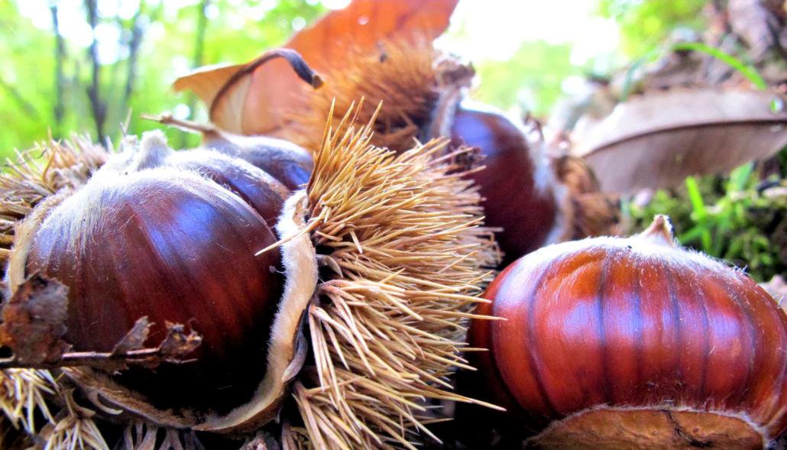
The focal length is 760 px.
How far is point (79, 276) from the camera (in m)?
0.077
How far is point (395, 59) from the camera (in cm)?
12.2
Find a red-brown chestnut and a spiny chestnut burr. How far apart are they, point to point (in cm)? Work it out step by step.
Red-brown chestnut: pixel (171, 265), depth ~ 7.7 cm
Spiny chestnut burr: pixel (421, 118), depth ~ 12.4 cm
Gap in the image plane ~ 3.5 cm
Depth gap = 12.4 - 7.7 = 4.7 cm
Total distance = sqrt(gap in the image plane**2 + depth gap**2) = sqrt(3.5**2 + 4.7**2) = 5.9 cm
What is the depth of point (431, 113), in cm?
12.4
